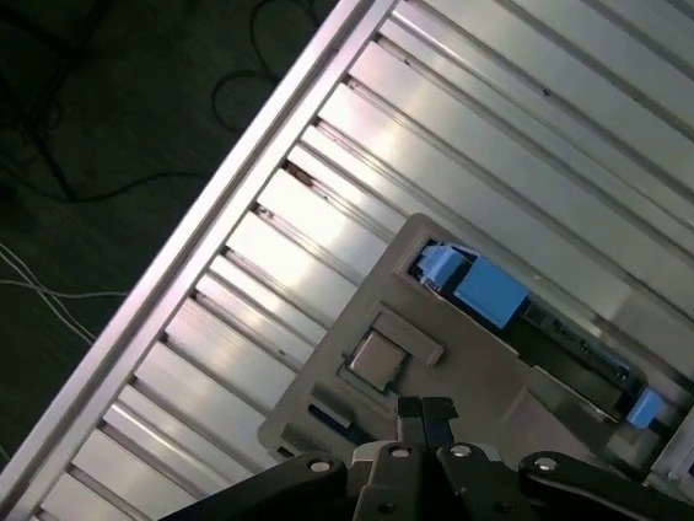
Prompt: what depth is the small square silver chip at pixel (377,355) at
A rough figure will do.
Response: 35 cm.

Prompt: Edge to edge, how wide is the small square silver chip at pixel (377,355)? A rough figure will do.
Response: 3 cm.

Prompt: From this vantage point, how far off is the disk at pixel (490,290)? A rough figure will do.
Response: 21 cm.

